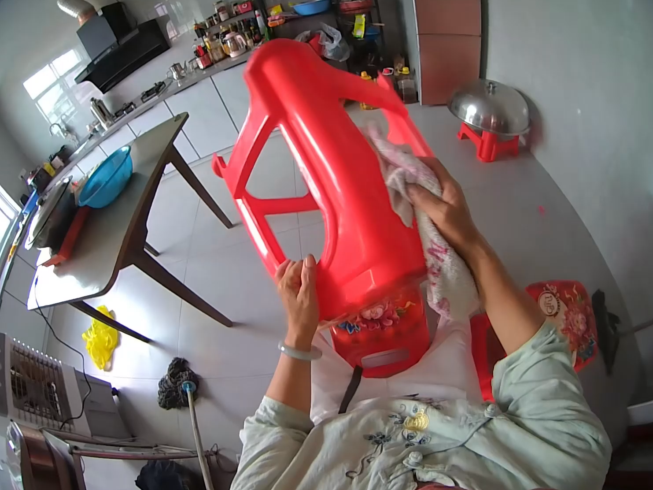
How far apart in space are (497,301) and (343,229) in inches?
9.20

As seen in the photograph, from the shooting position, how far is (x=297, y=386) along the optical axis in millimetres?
377

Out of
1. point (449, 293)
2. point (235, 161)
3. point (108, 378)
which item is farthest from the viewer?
point (108, 378)

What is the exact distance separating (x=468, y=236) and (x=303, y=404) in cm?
35.1

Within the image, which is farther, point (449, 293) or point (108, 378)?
point (108, 378)

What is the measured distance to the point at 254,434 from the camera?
29.1 centimetres

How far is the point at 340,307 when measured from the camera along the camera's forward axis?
385mm

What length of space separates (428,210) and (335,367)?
18.79 inches

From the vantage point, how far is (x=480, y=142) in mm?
1512

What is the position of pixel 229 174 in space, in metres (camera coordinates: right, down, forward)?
(-0.193, -0.141, 0.506)

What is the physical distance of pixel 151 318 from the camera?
1.631m

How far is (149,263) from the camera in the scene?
806 millimetres

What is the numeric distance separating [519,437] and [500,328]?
187mm

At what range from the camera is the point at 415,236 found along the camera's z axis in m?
0.333

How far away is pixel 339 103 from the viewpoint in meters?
0.364

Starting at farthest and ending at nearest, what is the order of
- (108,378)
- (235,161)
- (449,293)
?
(108,378) > (235,161) > (449,293)

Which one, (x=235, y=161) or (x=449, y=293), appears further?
(x=235, y=161)

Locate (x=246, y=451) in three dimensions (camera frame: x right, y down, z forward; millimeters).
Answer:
(-102, 256, 258)

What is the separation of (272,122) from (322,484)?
47.6 cm

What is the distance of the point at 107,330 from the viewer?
1402mm

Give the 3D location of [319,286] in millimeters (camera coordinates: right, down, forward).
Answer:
(-10, 59, 388)

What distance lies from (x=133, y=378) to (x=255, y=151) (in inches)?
69.54
